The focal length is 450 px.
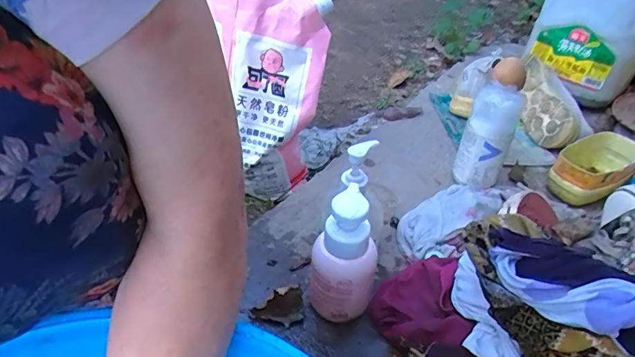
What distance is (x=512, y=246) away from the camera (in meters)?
0.35

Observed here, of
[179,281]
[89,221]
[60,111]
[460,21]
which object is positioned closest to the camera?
[60,111]

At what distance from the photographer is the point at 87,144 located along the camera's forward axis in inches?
6.49

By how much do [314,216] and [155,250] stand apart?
0.41 meters

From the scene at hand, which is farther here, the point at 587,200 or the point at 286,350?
the point at 587,200

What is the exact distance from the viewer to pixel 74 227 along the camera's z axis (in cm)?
17.2

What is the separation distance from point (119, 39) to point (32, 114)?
0.04 meters

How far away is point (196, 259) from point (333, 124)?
29.91 inches

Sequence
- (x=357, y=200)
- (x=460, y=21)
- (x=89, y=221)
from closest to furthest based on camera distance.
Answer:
(x=89, y=221) → (x=357, y=200) → (x=460, y=21)

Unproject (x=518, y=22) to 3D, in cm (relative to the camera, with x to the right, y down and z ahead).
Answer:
(64.9, -50.4, 145.0)

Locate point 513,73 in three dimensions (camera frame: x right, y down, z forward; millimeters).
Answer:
(266, -142, 609)

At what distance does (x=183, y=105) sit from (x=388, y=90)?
0.88 m

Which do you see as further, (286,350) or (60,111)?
(286,350)

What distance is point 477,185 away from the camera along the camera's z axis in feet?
2.17

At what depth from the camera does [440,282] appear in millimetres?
482

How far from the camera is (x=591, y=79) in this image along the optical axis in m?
0.87

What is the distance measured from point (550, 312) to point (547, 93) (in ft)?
2.11

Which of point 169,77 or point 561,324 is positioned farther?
point 561,324

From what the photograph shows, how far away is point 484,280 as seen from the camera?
38.5 centimetres

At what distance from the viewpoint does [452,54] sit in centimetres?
114.3

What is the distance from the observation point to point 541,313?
337 mm

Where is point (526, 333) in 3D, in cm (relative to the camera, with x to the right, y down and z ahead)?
(16.0, 11.8, 34.4)

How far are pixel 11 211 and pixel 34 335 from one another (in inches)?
6.54
